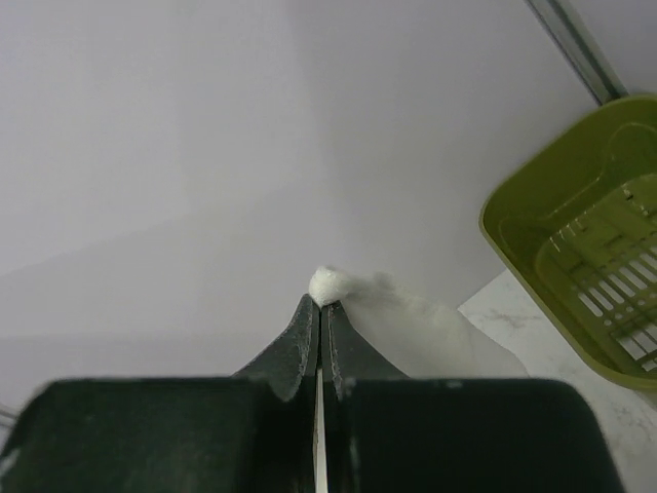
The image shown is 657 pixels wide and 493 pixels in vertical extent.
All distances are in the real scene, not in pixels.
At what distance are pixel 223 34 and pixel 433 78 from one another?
0.286m

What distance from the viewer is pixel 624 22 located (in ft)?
1.452

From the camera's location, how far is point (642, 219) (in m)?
0.582

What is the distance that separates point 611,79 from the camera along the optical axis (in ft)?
1.804

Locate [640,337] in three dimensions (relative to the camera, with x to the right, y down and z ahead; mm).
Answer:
(394, 113, 499)

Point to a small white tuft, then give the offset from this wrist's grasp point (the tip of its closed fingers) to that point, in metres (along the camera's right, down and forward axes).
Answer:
(326, 286), offset (0.002, -0.007, -0.008)

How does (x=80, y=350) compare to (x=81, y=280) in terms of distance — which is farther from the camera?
(x=80, y=350)

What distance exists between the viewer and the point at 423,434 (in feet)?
0.102

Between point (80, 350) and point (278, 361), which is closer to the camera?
point (278, 361)

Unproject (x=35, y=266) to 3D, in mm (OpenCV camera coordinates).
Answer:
(-487, 32, 663)

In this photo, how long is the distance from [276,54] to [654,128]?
52.0cm

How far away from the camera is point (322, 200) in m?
0.641

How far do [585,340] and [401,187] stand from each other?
32.6 centimetres

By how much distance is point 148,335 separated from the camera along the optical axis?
76.4 centimetres

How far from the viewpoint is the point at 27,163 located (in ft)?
1.874

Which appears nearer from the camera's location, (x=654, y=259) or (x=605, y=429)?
(x=605, y=429)

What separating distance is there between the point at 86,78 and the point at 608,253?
772 mm

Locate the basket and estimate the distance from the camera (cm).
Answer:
(580, 247), 62.9 cm

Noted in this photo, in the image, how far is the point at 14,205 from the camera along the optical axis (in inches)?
23.77
